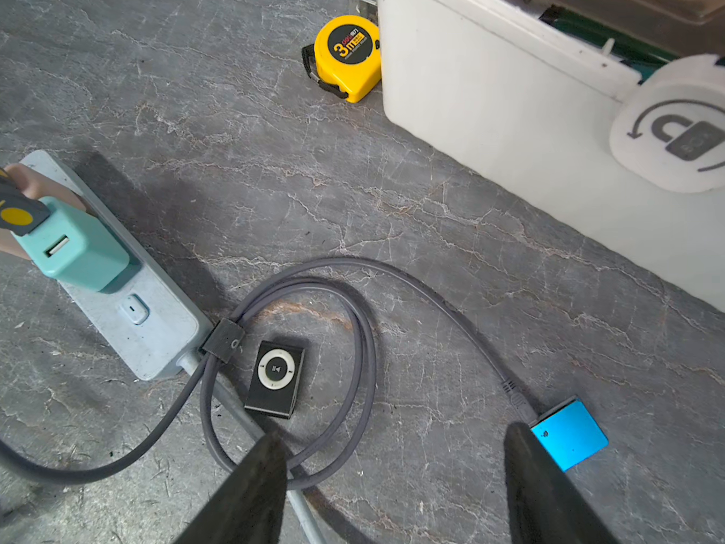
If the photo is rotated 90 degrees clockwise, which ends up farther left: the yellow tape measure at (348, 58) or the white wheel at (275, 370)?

The white wheel.

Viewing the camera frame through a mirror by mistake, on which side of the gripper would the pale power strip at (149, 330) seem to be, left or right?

Right.

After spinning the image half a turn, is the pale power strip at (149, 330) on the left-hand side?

No.

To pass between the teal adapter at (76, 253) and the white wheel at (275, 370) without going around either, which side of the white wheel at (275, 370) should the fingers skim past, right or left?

Left.

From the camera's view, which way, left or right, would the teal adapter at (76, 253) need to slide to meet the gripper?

Right.

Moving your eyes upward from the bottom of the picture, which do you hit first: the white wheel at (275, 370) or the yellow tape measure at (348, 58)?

The white wheel.

